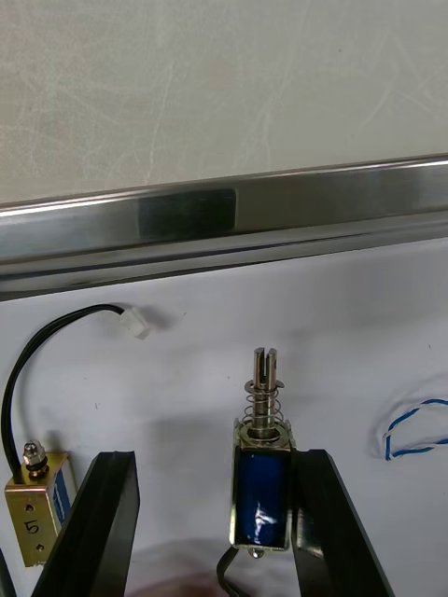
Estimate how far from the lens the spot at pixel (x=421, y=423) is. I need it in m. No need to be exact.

It's 0.13 meters away.

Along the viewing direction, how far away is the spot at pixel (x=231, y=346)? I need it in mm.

Estimated at 116 millimeters.

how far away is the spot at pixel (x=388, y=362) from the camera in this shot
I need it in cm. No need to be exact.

Its depth is about 12 centimeters.

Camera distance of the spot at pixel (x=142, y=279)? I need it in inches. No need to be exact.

Close to 4 inches.

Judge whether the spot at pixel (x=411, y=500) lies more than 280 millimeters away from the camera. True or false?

false

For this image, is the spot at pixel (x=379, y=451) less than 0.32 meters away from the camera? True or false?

true

